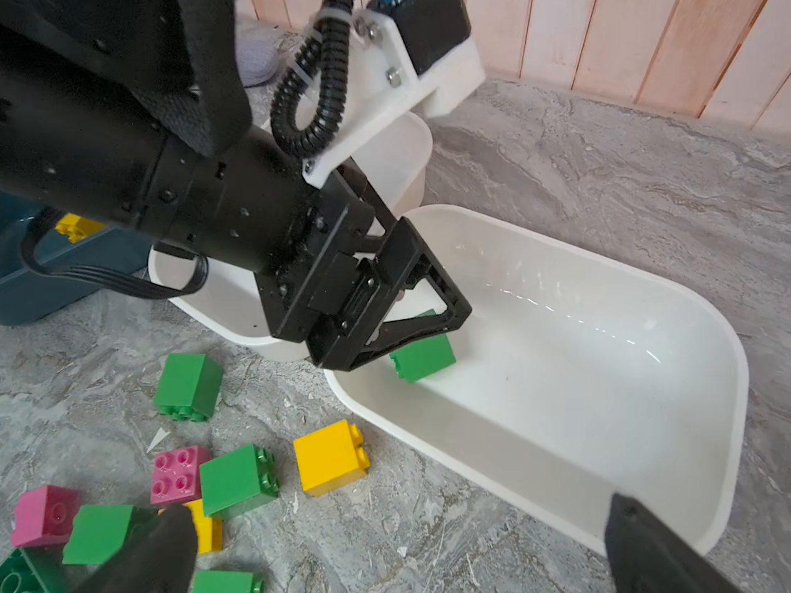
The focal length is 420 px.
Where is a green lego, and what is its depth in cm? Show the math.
Position in the image: (424, 357)
Opposite edges: (396, 370), (450, 345)
Size in pixels = sqrt((450 - 396)^2 + (370 - 345)^2) = 60 px
Real size: about 4.2 cm
Depth = focal length * real size / size in pixels = 420 * 4.2 / 60 = 29.4 cm
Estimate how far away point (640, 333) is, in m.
0.30
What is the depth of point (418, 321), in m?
0.21
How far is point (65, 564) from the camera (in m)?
0.30
